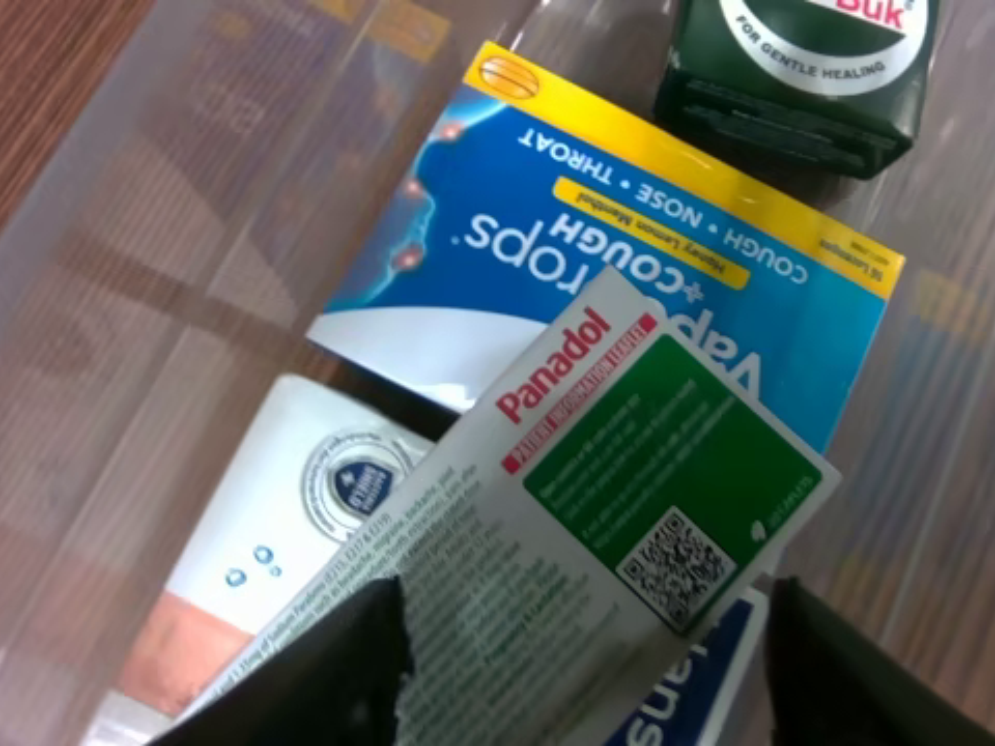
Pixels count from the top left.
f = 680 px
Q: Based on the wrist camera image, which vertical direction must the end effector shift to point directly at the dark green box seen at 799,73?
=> up
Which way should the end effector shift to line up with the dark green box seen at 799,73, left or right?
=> right
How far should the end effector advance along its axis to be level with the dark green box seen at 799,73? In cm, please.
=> 10.5
